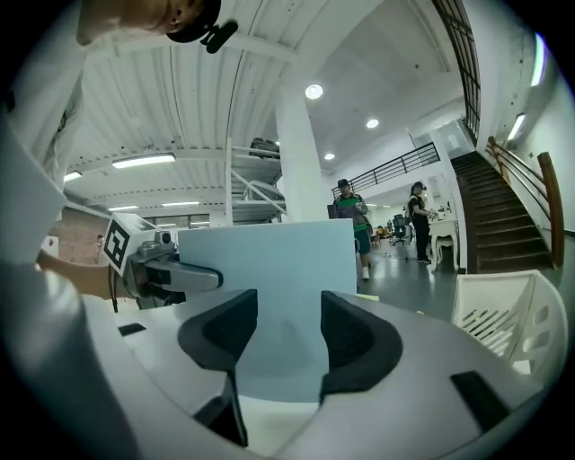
Pixel column 256, row 242 — depth? Report lengths in metres.
Answer: 0.16 m.
What distance separates the point at column 269, row 266 from the camera? Report lengths in metres.
Answer: 0.16 m.
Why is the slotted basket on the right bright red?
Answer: It's actually white or cream.
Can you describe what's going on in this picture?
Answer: A gripper with dark fingers faces a pale blue panel in a bright indoor space with a white ribbed ceiling. Another gripper-like device with a black-and-white square marker is at the left, and part of a person's head shows at the top. Farther back, two people stand near a staircase and a railed upper level.
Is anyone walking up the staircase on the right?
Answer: No, the staircase is empty.
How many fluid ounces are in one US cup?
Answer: One US cup holds 8 US fluid ounces.
